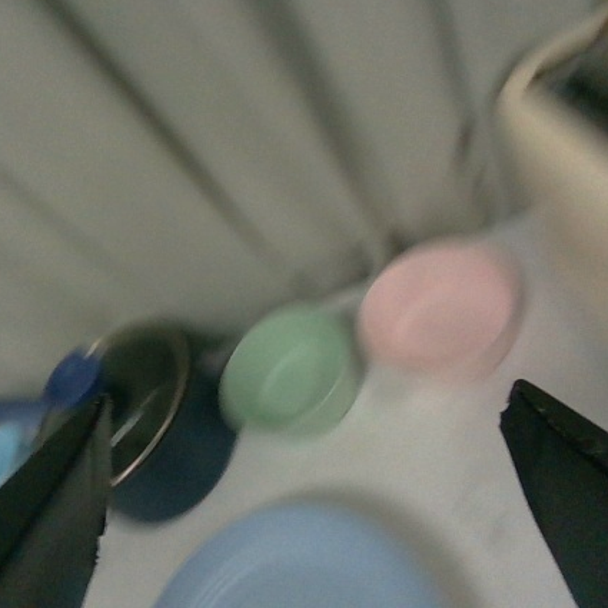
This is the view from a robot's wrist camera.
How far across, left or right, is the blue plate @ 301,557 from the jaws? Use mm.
Right by 37 mm
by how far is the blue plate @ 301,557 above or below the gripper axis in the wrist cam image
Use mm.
Down by 308 mm
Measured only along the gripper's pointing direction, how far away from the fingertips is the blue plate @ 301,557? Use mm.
Around 172 mm
